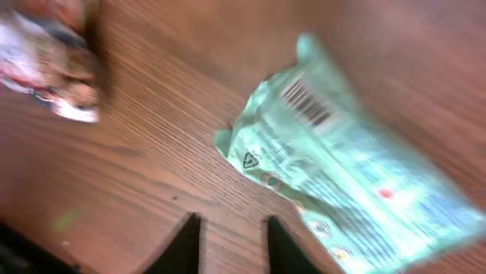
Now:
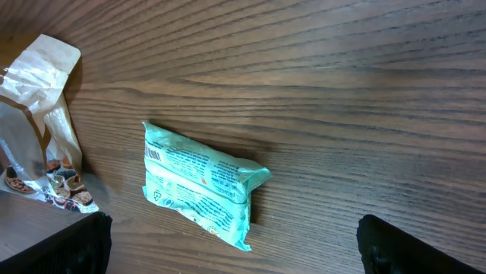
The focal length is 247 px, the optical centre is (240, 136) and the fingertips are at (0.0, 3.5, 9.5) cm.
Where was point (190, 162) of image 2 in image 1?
[382, 158]
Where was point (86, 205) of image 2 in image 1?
[79, 108]
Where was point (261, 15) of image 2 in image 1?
out of view
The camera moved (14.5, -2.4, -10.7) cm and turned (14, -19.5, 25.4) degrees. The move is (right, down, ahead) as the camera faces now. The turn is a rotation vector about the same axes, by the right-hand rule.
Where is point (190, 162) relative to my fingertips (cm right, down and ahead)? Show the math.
Match in image 1: (382, 158)
Lens distortion: small
With the camera's turn undone = (382, 158) rotated by (-14, 19.5, -25.4) degrees = (541, 127)
Parallax in x = 541 − 190 = 351 px
Pixels from centre = 541 − 240 = 301 px
Depth = (focal length × move right − pixels from centre × move ahead) / parallax = (247 × 14.5 − 301 × (-10.7)) / 351 = (3581.5 − (-3220.7)) / 351 = 6802.2 / 351 = 19.4 cm
Right of the camera = (x − centre x) × depth / focal length = (190 − 240) × 19.4 / 247 = -3.9 cm
Down from the camera = (y − centre y) × depth / focal length = (162 − 136) × 19.4 / 247 = 2.0 cm
From the fingertips = (right, down, depth) − fingertips = (-3.9, 2.0, 19.4) − (0.0, 3.5, 9.5) = (-3.9, -1.5, 9.9) cm
Would the fingertips close on that exact spot? no
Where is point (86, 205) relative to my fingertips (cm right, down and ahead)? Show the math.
Match in image 1: (79, 108)
Lens distortion: small
With the camera's turn undone = (79, 108) rotated by (-14, 19.5, -25.4) degrees = (191, 214)
Parallax in x = 191 − 86 = 105 px
Pixels from centre = 191 − 240 = -49 px
Depth = (focal length × move right − pixels from centre × move ahead) / parallax = (247 × 14.5 − (-49) × (-10.7)) / 105 = (3581.5 − 524.3) / 105 = 3057.2 / 105 = 29.1 cm
Right of the camera ≈ -18.4 cm
Down from the camera ≈ 8.2 cm
From the fingertips = (right, down, depth) − fingertips = (-18.4, 8.2, 29.1) − (0.0, 3.5, 9.5) = (-18.4, 4.7, 19.6) cm
Would the fingertips close on that exact spot? no
